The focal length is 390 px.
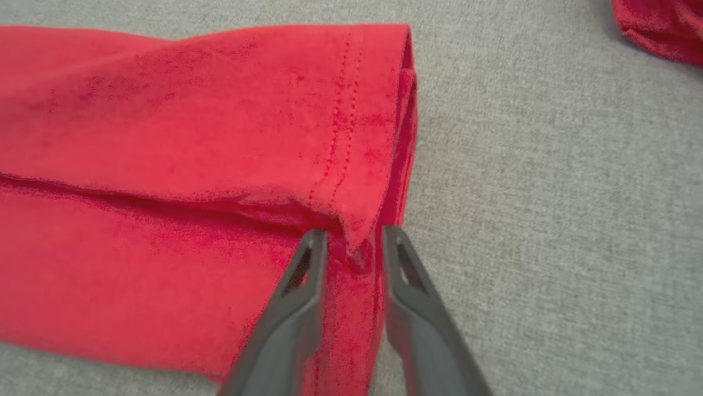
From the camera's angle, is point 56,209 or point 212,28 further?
point 212,28

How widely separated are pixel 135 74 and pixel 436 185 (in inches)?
3.95

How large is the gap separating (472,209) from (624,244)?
0.146 ft

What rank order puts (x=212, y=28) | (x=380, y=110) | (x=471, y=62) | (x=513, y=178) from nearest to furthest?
(x=380, y=110)
(x=513, y=178)
(x=471, y=62)
(x=212, y=28)

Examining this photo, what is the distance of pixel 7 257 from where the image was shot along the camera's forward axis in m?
0.12

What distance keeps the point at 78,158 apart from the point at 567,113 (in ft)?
0.54

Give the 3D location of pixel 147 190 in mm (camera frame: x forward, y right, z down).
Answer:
(111, -59, -2)

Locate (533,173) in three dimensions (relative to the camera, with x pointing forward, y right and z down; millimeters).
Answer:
(130, 60, -8)

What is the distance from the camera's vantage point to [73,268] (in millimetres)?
116

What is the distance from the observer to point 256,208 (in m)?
0.11

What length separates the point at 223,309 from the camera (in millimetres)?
106

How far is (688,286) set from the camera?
0.356ft

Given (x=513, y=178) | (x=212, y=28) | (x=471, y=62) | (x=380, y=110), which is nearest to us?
(x=380, y=110)

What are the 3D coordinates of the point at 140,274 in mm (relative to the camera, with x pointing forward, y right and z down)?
(114, -63, 23)

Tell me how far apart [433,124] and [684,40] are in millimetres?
104

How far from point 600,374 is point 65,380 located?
0.15m

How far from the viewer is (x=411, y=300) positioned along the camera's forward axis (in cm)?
7.4

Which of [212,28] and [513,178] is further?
[212,28]

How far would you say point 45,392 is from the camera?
0.365 ft

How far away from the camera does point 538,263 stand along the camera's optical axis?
115 mm

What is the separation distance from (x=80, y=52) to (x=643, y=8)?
214mm

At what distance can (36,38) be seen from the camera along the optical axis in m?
0.14

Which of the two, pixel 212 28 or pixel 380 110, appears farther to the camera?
pixel 212 28
